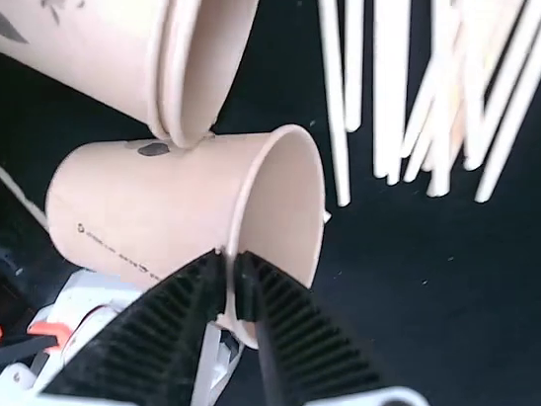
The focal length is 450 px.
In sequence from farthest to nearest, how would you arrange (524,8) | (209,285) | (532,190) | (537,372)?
(537,372), (532,190), (524,8), (209,285)

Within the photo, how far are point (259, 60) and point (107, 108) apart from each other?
0.068 metres

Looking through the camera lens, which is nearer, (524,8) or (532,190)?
(524,8)

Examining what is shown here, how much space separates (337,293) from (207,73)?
0.130m

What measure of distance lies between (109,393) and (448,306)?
0.642 feet

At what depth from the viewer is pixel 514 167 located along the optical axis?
7.59 inches

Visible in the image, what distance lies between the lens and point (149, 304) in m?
0.105

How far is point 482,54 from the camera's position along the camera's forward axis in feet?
0.552

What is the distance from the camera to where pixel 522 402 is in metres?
0.271

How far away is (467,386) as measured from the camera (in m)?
0.265

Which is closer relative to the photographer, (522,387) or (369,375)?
(369,375)

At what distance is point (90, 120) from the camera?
0.191 m

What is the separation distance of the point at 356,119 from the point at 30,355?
205mm

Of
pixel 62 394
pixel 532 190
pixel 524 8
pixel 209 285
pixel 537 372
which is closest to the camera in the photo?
pixel 62 394

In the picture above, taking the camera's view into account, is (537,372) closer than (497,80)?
No

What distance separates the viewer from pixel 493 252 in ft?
0.707

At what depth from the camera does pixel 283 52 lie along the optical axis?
173mm

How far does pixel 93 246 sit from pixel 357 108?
11.7 cm

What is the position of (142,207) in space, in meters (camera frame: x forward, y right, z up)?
(0.156, -0.045, -0.002)

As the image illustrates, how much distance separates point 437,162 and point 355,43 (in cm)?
6.0

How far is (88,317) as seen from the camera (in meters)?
0.218

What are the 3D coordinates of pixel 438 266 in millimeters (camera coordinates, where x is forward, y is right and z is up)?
(221, 82, -31)

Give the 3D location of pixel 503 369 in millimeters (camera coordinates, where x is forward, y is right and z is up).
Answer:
(257, 131, -94)
